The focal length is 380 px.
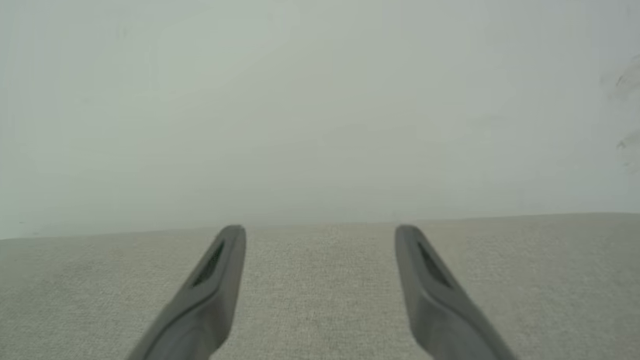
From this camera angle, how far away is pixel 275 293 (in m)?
0.332

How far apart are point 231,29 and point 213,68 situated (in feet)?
0.210

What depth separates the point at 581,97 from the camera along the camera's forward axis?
1.796ft

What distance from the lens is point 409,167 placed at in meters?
0.620

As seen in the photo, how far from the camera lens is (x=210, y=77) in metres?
0.604

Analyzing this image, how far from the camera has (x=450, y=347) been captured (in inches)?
2.92

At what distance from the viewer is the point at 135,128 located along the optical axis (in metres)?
0.655

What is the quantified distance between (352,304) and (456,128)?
37.8 cm

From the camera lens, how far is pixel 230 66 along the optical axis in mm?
592

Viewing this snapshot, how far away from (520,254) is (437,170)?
10.80 inches

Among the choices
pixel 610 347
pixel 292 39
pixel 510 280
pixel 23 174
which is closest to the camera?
pixel 610 347

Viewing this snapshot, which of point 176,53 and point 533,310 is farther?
point 176,53

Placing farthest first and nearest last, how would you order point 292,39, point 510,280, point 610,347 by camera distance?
1. point 292,39
2. point 510,280
3. point 610,347

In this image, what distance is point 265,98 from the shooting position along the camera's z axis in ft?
1.986

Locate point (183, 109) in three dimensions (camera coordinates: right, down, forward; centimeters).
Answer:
(-22.3, -11.4, 62.9)

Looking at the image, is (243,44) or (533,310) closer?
(533,310)

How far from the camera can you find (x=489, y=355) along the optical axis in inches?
2.68

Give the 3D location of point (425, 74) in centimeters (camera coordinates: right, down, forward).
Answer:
(15.0, -15.0, 56.3)

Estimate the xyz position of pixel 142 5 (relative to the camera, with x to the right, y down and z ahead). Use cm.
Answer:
(-26.1, -25.5, 57.5)

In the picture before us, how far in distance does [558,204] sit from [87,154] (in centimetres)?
81.7

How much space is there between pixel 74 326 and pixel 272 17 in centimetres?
45.6

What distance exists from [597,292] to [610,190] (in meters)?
0.385
